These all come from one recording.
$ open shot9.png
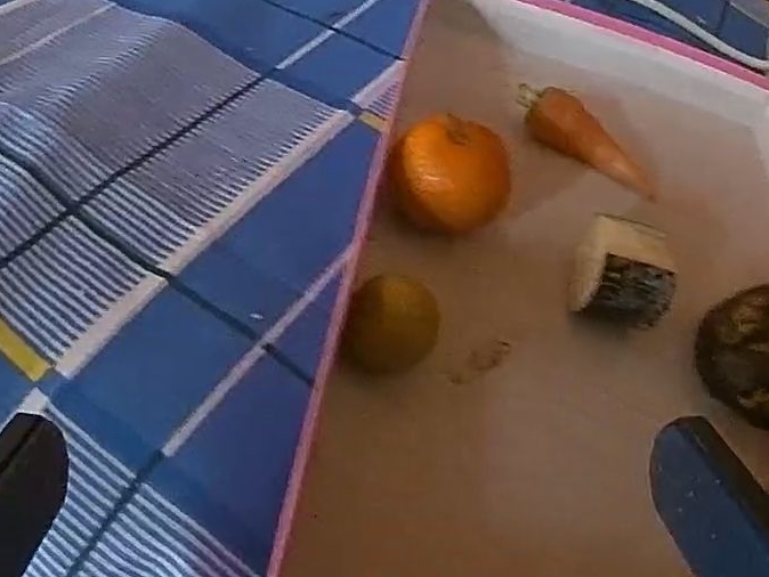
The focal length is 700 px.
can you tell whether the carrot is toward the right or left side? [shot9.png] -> right
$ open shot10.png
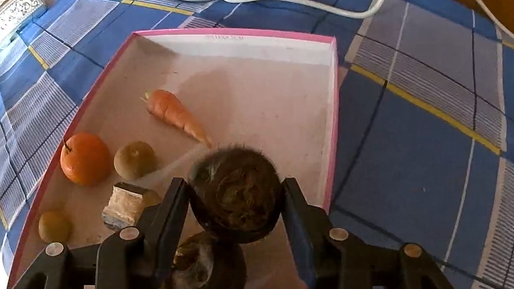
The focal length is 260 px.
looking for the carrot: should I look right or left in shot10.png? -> left
